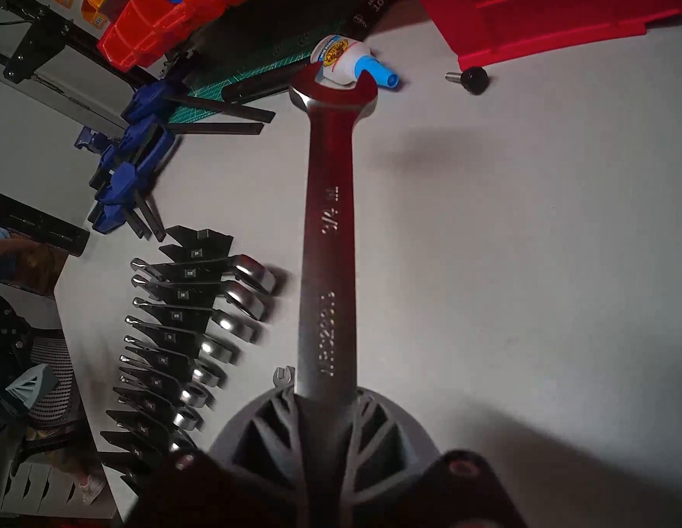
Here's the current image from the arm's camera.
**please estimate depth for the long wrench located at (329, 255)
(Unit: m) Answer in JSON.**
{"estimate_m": 0.118}

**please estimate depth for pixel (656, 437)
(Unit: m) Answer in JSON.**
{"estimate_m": 0.106}

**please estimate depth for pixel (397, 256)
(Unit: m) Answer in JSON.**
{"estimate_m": 0.204}

